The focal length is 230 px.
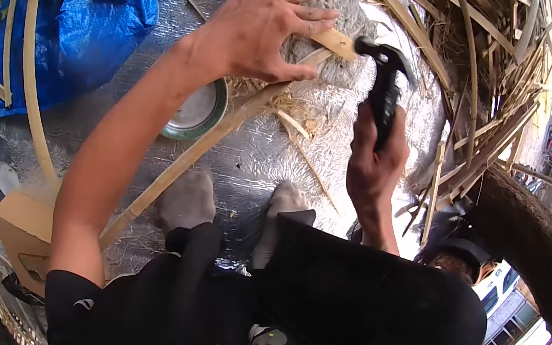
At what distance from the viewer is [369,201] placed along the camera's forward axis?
24.7 cm

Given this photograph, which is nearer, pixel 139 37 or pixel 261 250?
pixel 139 37

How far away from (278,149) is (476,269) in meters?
0.848

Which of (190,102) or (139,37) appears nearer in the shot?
(139,37)

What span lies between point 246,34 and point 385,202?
0.238m

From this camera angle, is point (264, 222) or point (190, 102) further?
point (264, 222)

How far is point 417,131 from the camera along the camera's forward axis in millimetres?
493

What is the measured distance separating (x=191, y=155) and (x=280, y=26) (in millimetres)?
172

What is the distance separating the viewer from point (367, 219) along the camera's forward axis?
0.867 feet

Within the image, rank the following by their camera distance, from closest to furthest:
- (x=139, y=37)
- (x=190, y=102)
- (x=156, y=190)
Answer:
1. (x=139, y=37)
2. (x=156, y=190)
3. (x=190, y=102)

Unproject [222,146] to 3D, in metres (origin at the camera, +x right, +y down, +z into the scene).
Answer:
(-0.089, -0.042, 0.376)

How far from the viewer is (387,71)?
0.182m

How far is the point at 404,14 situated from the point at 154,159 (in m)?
0.568

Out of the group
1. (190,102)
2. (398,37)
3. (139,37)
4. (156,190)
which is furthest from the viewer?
(398,37)

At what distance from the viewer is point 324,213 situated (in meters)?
0.504

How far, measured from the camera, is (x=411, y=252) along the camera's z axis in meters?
0.809

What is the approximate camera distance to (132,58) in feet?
0.913

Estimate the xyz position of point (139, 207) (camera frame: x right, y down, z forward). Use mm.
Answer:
(-176, 46, 262)

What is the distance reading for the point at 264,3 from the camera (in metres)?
0.183

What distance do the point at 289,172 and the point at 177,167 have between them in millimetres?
228

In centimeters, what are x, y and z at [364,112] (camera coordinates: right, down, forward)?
(9.0, -6.0, 21.9)

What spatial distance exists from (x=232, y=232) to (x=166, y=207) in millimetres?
145

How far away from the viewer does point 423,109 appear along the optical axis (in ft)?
1.552
